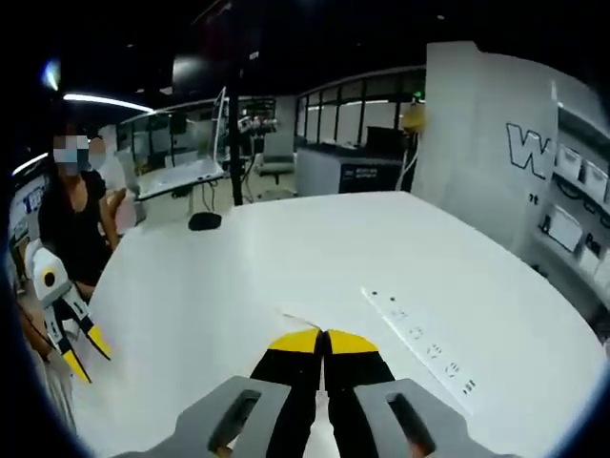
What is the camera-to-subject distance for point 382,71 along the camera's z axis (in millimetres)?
2545

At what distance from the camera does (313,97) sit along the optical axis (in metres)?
4.440

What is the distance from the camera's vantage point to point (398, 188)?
2343mm

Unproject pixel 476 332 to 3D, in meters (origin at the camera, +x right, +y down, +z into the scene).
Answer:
(0.277, 0.166, 0.235)

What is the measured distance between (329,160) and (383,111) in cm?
199.3

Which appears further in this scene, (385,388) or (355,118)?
(355,118)

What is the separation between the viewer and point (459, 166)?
5.414 feet

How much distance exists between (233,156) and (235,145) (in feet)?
0.129

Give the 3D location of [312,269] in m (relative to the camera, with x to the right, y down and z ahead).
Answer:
(-0.007, 0.063, 0.376)

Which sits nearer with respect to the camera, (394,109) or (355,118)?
(394,109)

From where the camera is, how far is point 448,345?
0.737 feet

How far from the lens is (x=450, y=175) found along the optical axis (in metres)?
1.771

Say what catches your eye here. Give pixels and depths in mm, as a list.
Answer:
- table (286,259): 400 mm
- bag (297,317): 279 mm
- power strip (419,342): 239 mm

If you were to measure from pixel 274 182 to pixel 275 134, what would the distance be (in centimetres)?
84.8

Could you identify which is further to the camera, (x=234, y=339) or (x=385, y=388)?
(x=234, y=339)

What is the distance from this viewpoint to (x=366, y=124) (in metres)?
3.400

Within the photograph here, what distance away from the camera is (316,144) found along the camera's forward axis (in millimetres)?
2728

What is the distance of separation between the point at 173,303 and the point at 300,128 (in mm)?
5483
